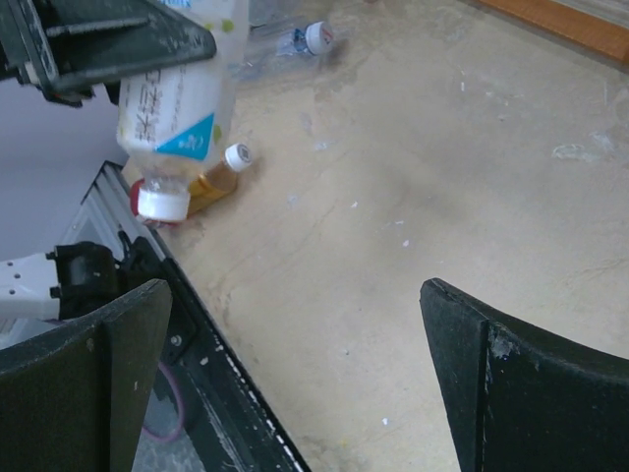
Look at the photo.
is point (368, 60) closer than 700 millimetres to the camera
yes
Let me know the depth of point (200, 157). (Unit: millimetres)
About 243 millimetres from the camera.
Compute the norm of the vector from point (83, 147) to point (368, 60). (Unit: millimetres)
About 500 millimetres apart.
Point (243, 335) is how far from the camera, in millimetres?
Around 498 millimetres.
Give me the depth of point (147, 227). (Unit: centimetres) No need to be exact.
Depth: 63 centimetres.
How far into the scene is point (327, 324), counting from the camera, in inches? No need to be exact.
It's about 17 inches away.
